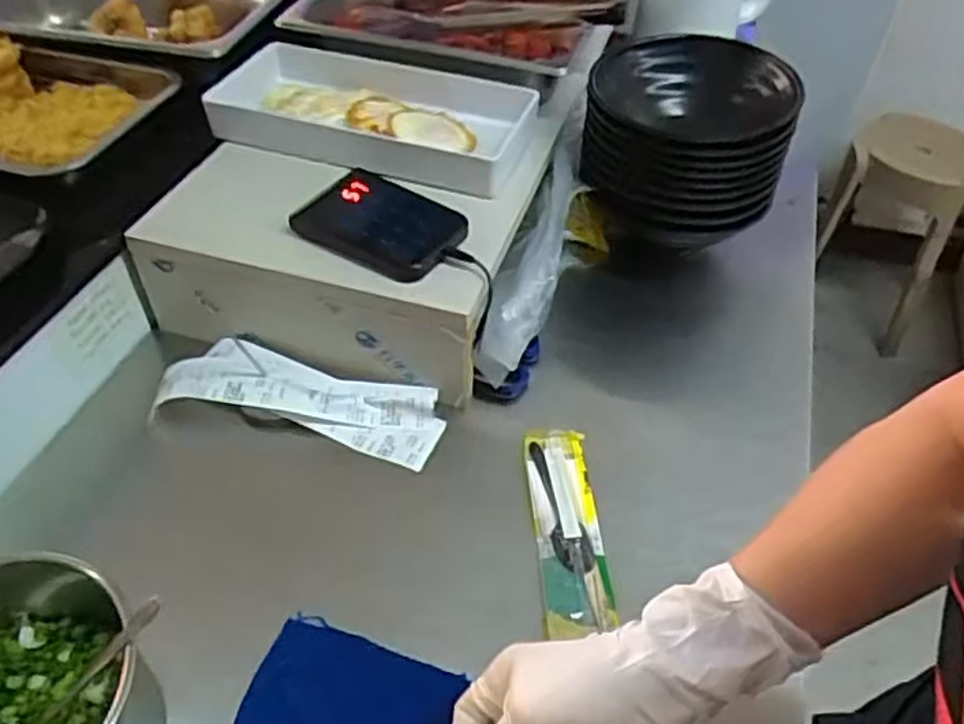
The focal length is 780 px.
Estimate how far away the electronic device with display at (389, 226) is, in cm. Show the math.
Edge pixels: (311, 200), (443, 260)
Actual size: about 12.1 cm
Size in the image = sqrt((443 - 311)^2 + (260 - 200)^2) = 145 px
Depth = focal length * actual size / size in the image = 780 * 12.1 / 145 = 65.1 cm
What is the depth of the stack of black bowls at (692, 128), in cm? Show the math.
Edge pixels: (582, 133), (794, 133)
Actual size: about 20.6 cm
Size in the image = 794 - 582 = 212 px
Depth = focal length * actual size / size in the image = 780 * 20.6 / 212 = 75.8 cm
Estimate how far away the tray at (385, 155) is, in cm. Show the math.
Edge pixels: (219, 81), (525, 149)
Actual size: about 30.0 cm
Size in the image = sqrt((525 - 219)^2 + (149 - 81)^2) = 313 px
Depth = focal length * actual size / size in the image = 780 * 30.0 / 313 = 74.8 cm
